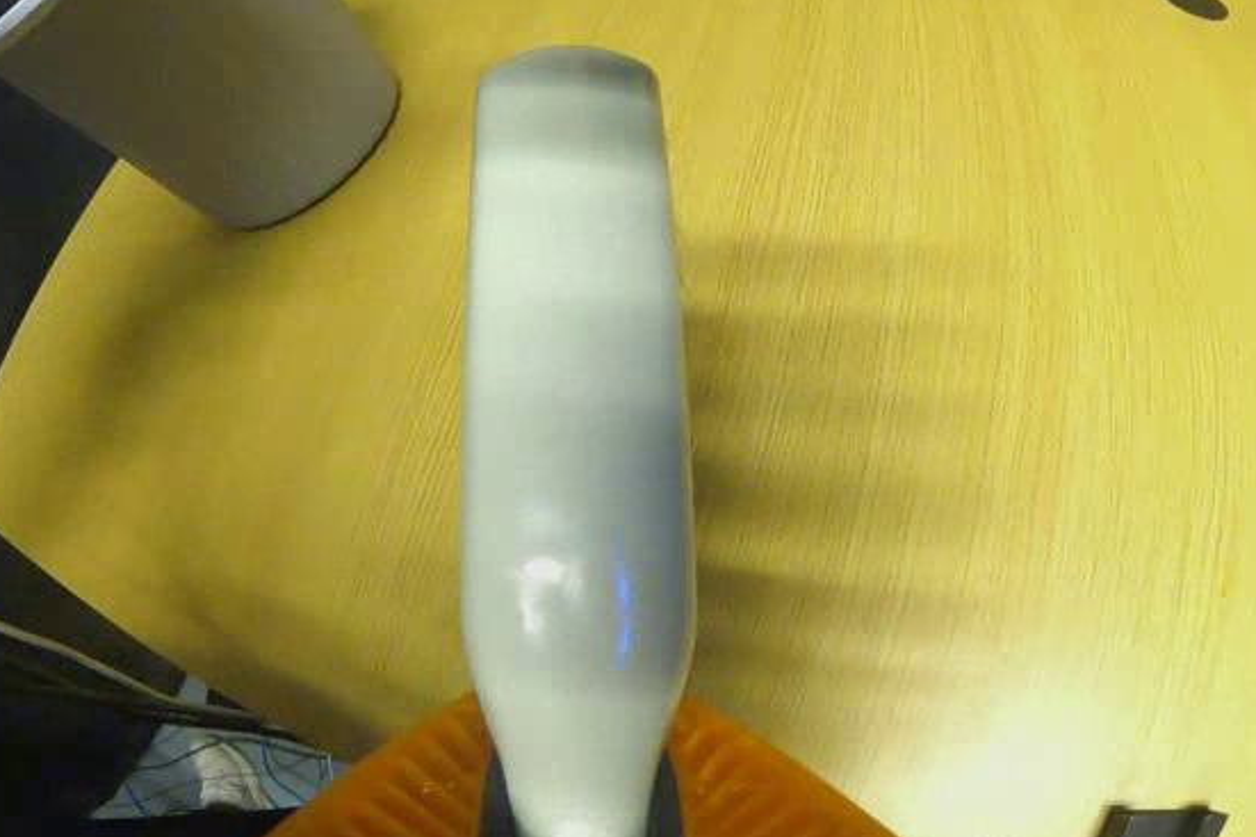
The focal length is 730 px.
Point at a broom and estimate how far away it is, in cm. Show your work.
Location: (575, 443)
Endpoints: (461, 631), (694, 631)
Size in the image = 694 - 461 = 233 px
Real size ≈ 3.5 cm
Depth = focal length * real size / size in the image = 730 * 3.5 / 233 = 11.0 cm
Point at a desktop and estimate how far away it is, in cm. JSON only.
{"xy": [1029, 329], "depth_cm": 26.3}
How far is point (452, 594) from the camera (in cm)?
32.7
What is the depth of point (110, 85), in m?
0.329
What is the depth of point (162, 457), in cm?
44.2
